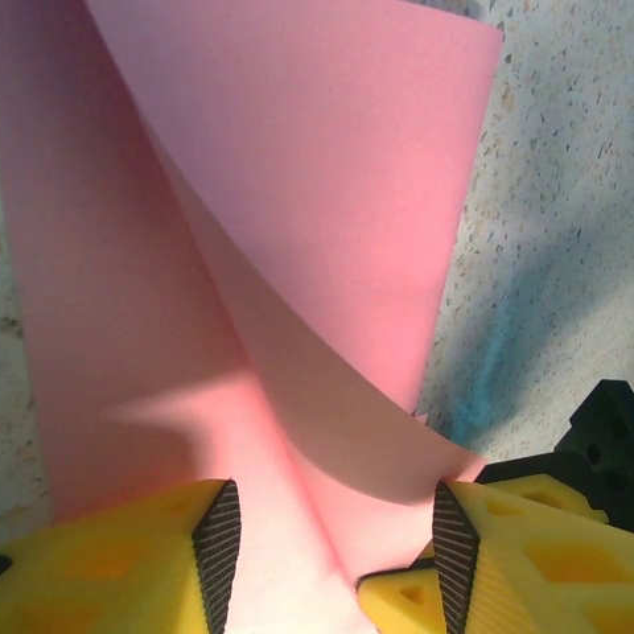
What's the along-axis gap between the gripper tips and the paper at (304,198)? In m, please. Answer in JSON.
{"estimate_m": 0.022}

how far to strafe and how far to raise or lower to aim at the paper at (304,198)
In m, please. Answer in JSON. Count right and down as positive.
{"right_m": -0.006, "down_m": -0.050}

